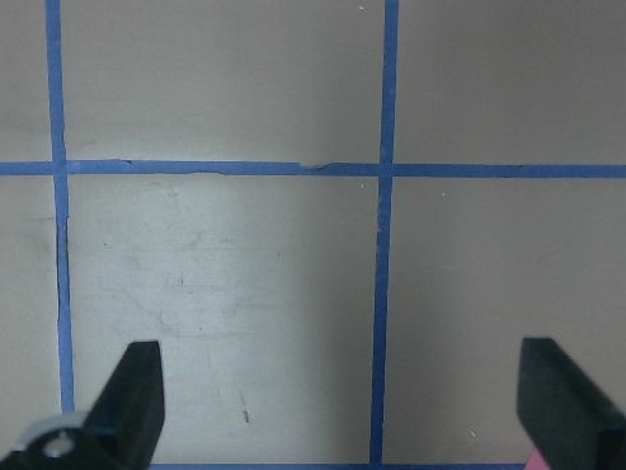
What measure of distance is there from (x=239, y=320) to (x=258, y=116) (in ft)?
0.503

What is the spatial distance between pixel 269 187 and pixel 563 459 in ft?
1.085

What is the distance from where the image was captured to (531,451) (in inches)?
18.92

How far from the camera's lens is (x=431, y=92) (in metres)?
0.426

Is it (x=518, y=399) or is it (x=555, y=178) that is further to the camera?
(x=555, y=178)

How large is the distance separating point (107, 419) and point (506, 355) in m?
0.405

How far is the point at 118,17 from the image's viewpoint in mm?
407

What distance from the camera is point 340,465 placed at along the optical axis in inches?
18.74

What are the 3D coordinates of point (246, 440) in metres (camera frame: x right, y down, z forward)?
(-0.052, 0.159, 0.469)

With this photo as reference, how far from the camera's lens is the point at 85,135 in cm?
42.1

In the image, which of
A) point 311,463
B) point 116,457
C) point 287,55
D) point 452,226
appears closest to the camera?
point 116,457

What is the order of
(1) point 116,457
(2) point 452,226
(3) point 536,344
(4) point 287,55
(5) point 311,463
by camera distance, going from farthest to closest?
(5) point 311,463 > (2) point 452,226 > (4) point 287,55 > (3) point 536,344 > (1) point 116,457

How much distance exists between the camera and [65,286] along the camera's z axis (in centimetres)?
44.0

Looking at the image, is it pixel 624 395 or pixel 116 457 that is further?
pixel 624 395

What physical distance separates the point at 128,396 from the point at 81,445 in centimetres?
1.8

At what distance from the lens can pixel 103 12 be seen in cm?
40.6

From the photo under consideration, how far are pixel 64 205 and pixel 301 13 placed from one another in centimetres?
22.0

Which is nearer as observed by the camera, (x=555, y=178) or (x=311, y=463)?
(x=555, y=178)

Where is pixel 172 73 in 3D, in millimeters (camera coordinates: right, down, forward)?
(-100, -115, 416)

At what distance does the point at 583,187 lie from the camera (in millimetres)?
443

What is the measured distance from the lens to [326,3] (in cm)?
41.2

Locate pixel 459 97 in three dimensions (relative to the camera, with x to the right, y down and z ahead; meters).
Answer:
(0.105, -0.100, 0.428)

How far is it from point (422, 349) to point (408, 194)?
120 mm
